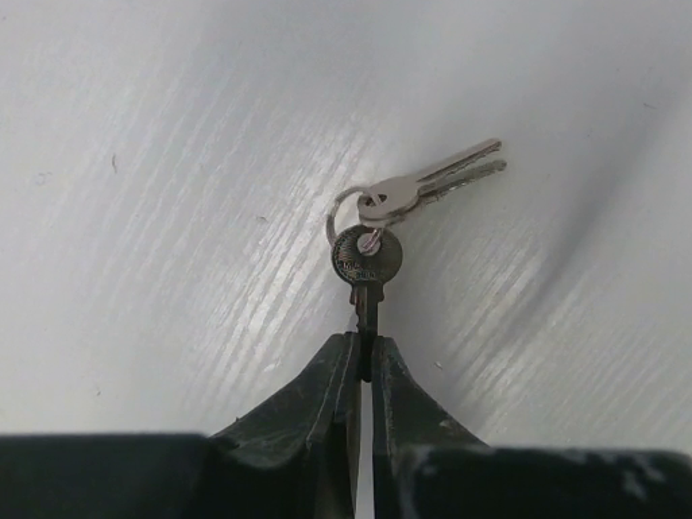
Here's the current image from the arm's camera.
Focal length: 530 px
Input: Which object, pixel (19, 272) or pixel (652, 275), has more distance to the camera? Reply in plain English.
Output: Between pixel (652, 275) and pixel (19, 272), the one that lies farther from the camera is pixel (19, 272).
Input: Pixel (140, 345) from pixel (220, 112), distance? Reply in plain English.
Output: The vector from pixel (140, 345) to pixel (220, 112) has a length of 7.5 cm.
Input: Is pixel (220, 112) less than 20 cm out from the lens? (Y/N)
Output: Y.
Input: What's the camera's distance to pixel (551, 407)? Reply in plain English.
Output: The estimated depth of pixel (551, 407) from the camera is 15.4 cm.
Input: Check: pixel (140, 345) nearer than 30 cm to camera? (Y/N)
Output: Y.
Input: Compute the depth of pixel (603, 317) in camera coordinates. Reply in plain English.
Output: The camera is separated from pixel (603, 317) by 14.9 cm.
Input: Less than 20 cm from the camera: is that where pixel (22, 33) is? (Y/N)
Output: Y.
